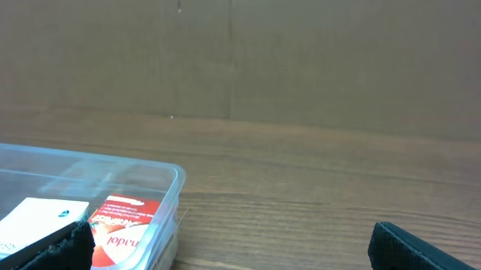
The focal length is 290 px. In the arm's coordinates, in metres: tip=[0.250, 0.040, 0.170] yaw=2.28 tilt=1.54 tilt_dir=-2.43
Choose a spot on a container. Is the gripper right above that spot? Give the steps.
Container: at (1, 173)
Spot straight below the gripper: below the picture
Offset right in the picture: about -0.263 m
Offset up in the picture: about 0.206 m
Picture right, in the arm's axes = (cos(yaw), sin(yaw)) = (cos(2.28), sin(2.28)) = (-0.651, 0.759)
Picture up, in the arm's axes = (-sin(yaw), cos(yaw)) = (-0.759, -0.651)
Move = offset right * picture right + offset up * picture up = -0.263 * (-0.651, 0.759) + 0.206 * (-0.759, -0.651) = (0.015, -0.334) m
Target = tip + move = (0.250, 0.040) + (0.015, -0.334) = (0.265, -0.294) m
Length of the move = sqrt(0.015^2 + (-0.334)^2) = 0.334 m
Lined up (within 0.02 m)? 0.334 >= 0.02, so no
